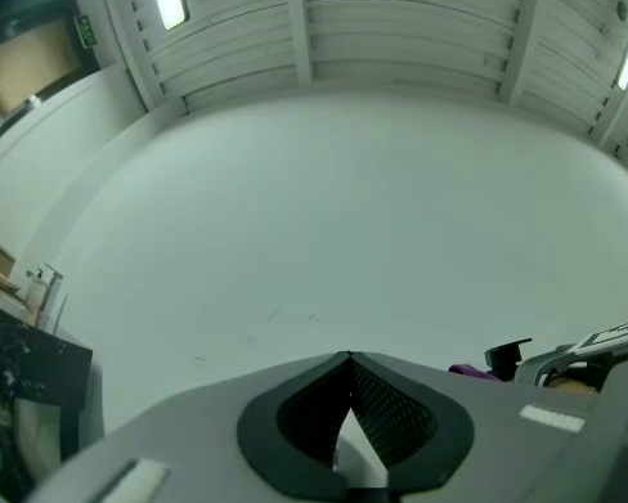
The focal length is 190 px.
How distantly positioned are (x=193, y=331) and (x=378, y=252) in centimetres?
37.9

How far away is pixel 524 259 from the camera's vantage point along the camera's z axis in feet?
0.901

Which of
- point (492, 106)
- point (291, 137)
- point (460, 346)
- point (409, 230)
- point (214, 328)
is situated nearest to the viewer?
point (460, 346)

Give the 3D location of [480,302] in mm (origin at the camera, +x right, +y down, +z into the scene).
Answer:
(289, 90, 257)

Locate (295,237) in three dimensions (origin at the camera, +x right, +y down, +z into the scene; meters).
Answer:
(-0.039, -0.030, 0.411)

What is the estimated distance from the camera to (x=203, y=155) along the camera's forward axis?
2.574 ft

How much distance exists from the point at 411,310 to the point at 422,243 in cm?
14.5

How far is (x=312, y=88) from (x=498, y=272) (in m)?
1.726

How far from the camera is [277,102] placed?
1.129 meters

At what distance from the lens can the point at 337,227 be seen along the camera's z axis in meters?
0.408

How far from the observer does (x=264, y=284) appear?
357mm

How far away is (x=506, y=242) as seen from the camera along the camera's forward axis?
30.7 cm

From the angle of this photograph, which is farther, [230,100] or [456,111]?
[230,100]

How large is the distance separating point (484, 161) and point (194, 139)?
1391mm

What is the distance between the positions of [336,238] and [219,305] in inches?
10.25

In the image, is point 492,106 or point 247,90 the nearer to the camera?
point 492,106

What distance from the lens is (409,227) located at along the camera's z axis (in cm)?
37.7

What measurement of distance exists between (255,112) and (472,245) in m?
1.309

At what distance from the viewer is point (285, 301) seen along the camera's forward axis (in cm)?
33.2

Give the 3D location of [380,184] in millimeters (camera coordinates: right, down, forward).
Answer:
(167, -176, 469)

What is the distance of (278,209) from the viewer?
1.551 feet

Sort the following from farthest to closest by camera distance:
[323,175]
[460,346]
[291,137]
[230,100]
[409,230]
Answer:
[230,100]
[291,137]
[323,175]
[409,230]
[460,346]

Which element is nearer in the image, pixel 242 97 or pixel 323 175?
pixel 323 175
